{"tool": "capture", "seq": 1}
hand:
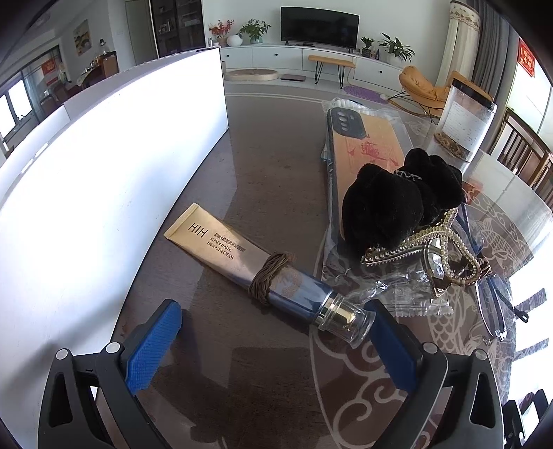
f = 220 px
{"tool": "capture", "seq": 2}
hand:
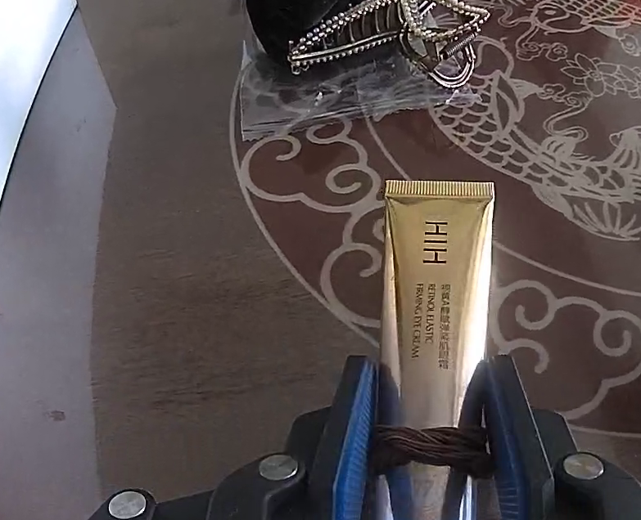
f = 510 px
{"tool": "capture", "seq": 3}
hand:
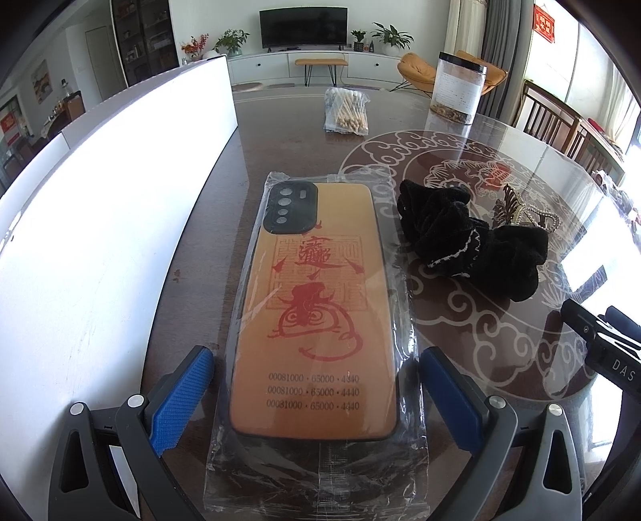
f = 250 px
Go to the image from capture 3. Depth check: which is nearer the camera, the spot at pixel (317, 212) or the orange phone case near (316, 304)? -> The orange phone case near (316, 304)
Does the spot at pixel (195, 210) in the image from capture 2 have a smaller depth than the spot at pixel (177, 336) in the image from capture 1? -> No
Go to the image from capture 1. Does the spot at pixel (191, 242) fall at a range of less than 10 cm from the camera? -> No
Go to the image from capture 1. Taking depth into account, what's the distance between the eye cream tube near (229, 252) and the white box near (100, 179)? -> 8.2 cm
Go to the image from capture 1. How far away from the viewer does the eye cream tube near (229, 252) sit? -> 11.9 cm
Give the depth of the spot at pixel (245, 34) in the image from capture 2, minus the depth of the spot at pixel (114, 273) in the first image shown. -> 14.5 cm
